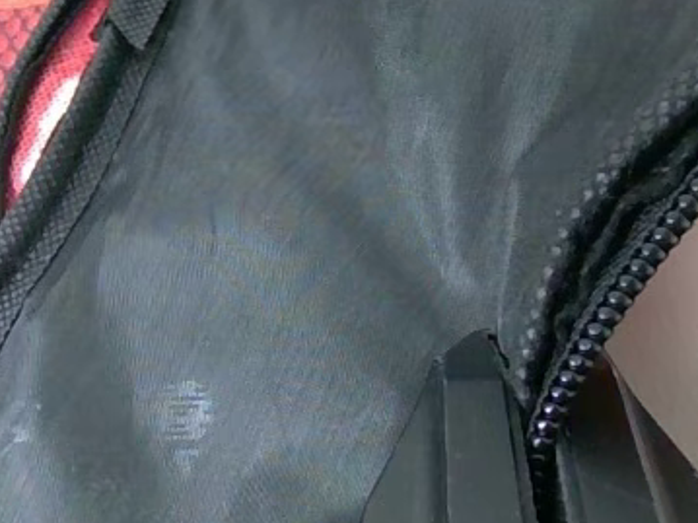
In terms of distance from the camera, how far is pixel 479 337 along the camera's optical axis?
0.272 feet

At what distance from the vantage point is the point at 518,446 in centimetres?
6.7

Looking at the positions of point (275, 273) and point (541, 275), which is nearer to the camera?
point (541, 275)

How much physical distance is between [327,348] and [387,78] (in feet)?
0.135

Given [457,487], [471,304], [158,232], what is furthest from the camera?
[158,232]

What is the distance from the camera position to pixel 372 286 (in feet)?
0.349

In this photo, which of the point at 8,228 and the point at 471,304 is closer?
the point at 471,304

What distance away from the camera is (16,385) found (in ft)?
0.440

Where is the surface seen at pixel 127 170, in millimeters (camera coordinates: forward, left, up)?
(141, 38, 16)

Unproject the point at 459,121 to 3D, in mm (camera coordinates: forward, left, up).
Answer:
(105, -15, 19)

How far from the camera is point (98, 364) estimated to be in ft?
0.416

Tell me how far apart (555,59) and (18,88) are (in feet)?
0.354

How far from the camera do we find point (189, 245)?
0.125 m

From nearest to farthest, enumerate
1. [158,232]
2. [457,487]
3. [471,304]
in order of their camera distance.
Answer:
1. [457,487]
2. [471,304]
3. [158,232]

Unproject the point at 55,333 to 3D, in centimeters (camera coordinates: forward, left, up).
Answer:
(13.4, 4.8, -1.2)

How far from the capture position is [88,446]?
122 mm

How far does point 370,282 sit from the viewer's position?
107 millimetres

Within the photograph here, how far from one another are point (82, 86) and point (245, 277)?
0.053 meters

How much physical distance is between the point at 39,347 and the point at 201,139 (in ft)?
0.144

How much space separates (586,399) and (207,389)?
6.2 centimetres

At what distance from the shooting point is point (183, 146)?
5.29 inches
